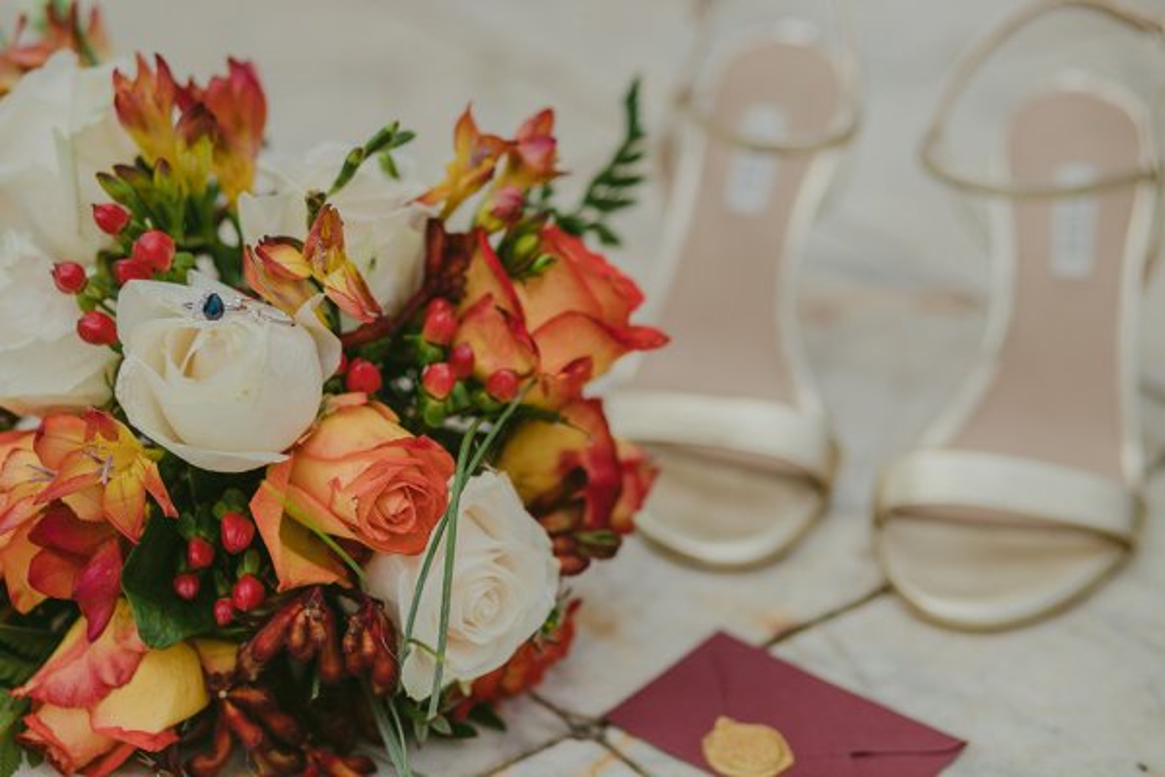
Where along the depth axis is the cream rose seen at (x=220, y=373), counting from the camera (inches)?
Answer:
about 19.1 inches
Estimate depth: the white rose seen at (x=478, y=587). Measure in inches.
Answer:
about 20.2 inches
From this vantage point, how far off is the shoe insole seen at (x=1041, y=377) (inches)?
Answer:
about 29.1 inches
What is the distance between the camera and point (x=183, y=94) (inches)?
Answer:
about 21.0 inches
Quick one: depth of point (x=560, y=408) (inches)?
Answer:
about 21.9 inches
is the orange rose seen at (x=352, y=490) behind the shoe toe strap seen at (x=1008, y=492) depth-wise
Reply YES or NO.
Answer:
NO
